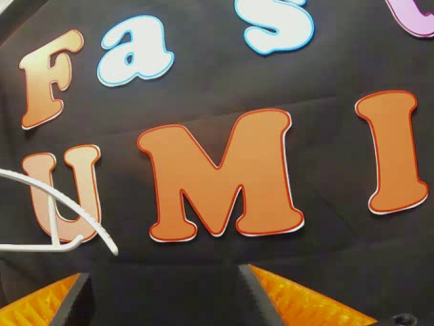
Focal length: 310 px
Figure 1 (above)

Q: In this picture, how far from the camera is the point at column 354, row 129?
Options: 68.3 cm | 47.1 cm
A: 68.3 cm
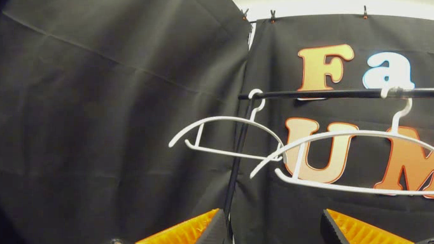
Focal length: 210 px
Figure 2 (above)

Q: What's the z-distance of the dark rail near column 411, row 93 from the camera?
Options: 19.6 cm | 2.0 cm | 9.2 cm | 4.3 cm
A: 19.6 cm
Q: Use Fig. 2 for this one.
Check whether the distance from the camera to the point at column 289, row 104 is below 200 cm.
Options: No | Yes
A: Yes
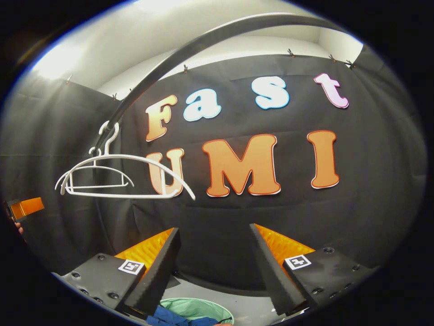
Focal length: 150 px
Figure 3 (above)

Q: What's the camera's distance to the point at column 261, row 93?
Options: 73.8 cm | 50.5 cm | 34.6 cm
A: 73.8 cm
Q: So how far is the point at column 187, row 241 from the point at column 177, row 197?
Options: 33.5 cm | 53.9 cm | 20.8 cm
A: 33.5 cm
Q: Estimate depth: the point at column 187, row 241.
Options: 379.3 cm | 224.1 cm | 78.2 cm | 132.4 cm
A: 78.2 cm
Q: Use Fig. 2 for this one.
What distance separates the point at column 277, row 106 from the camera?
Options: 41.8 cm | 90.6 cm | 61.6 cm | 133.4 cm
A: 90.6 cm
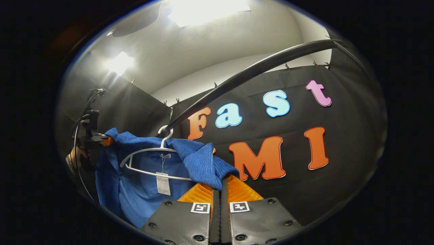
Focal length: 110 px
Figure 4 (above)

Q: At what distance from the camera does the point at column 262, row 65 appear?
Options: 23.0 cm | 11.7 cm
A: 11.7 cm
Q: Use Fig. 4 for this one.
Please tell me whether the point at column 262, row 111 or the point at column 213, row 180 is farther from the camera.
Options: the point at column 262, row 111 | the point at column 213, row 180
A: the point at column 262, row 111
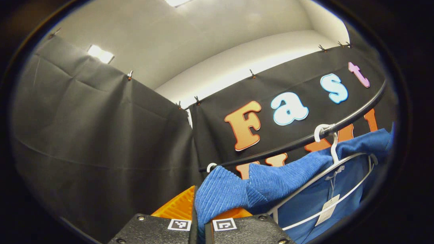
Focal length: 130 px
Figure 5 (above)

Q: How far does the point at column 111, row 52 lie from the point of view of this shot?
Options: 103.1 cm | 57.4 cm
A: 103.1 cm
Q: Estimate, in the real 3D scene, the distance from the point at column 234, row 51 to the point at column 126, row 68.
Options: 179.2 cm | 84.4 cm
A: 179.2 cm
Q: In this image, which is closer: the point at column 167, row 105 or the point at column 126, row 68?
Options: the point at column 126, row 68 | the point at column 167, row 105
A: the point at column 167, row 105
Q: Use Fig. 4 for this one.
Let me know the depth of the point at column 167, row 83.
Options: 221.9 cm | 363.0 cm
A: 221.9 cm
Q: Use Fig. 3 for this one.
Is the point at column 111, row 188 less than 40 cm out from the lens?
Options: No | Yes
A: No
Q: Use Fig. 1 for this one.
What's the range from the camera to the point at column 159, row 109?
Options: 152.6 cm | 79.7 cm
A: 79.7 cm
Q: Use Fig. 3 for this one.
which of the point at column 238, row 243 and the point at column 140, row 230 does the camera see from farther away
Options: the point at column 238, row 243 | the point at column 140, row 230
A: the point at column 140, row 230
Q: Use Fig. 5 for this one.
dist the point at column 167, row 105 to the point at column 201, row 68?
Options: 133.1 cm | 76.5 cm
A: 133.1 cm
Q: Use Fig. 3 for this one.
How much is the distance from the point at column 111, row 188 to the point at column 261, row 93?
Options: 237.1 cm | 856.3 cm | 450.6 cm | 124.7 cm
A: 124.7 cm
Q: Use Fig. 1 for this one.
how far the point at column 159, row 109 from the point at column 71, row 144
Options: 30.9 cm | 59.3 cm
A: 30.9 cm
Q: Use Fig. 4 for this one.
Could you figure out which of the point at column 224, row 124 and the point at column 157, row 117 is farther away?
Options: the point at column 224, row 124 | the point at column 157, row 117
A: the point at column 157, row 117
